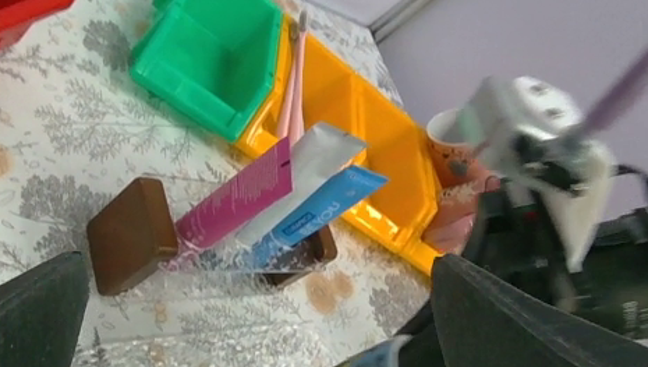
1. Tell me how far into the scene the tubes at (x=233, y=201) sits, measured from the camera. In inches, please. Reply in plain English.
The scene depth at the tubes at (x=233, y=201) is 15.6 inches.
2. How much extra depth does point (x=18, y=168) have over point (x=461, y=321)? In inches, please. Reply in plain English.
The depth gap between point (x=461, y=321) and the farther point (x=18, y=168) is 11.3 inches.
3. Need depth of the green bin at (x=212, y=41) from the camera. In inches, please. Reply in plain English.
The photo places the green bin at (x=212, y=41) at a depth of 26.7 inches.
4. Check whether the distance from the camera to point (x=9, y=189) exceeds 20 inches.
no
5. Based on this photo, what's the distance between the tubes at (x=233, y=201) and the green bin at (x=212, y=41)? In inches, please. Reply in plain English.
Measured in 3D, the distance from the tubes at (x=233, y=201) to the green bin at (x=212, y=41) is 13.4 inches.
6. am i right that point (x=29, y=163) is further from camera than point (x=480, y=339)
yes
